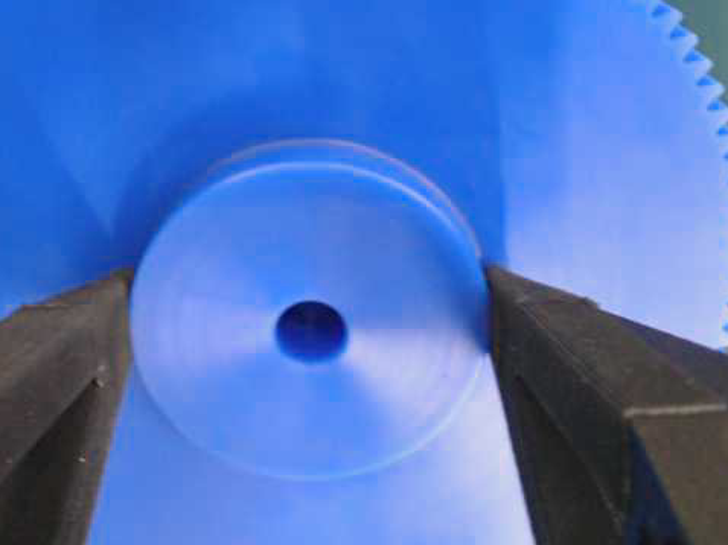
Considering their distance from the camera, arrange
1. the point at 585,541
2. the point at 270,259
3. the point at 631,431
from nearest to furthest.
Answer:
the point at 631,431 → the point at 585,541 → the point at 270,259

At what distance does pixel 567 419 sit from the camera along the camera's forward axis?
12.1 cm

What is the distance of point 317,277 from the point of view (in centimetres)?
16.3

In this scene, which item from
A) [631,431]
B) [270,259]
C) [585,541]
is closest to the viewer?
[631,431]

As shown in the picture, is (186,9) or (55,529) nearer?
(55,529)

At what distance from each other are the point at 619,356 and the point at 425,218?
52 mm

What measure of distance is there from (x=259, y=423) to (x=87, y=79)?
0.069 m

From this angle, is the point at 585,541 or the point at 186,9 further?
the point at 186,9

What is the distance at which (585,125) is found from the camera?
0.182 metres

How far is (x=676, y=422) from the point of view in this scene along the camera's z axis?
97 millimetres

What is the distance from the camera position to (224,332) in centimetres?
16.6

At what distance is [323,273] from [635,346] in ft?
0.195

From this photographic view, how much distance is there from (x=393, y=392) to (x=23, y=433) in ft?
0.230

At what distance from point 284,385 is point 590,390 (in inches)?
2.77

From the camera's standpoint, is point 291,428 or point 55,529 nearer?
point 55,529

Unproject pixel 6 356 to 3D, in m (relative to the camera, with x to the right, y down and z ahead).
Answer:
(-0.044, 0.010, 0.119)

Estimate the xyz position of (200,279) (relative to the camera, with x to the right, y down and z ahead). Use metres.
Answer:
(-0.028, 0.001, 0.163)

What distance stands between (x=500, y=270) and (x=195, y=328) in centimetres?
5.2

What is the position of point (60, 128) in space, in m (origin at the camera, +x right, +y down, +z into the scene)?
(-0.056, -0.026, 0.176)

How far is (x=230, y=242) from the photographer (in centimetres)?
16.0

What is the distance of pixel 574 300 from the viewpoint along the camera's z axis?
141 millimetres

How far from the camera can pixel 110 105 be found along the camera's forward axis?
0.175 metres

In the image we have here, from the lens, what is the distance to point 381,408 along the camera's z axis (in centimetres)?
17.2
